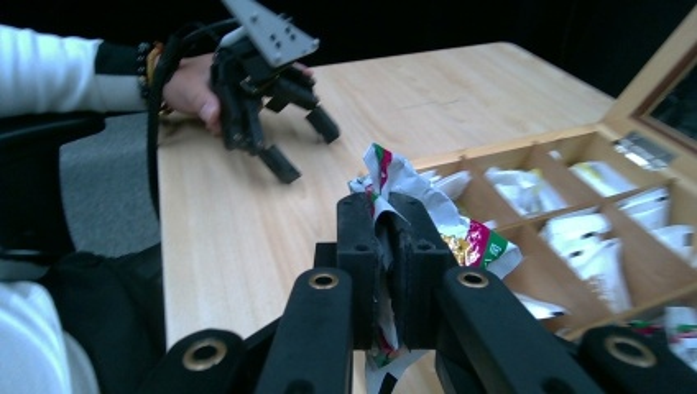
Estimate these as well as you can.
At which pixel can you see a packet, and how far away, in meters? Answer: (447,224), 0.131 meters
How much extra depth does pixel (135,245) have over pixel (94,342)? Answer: Roughly 0.837 meters.
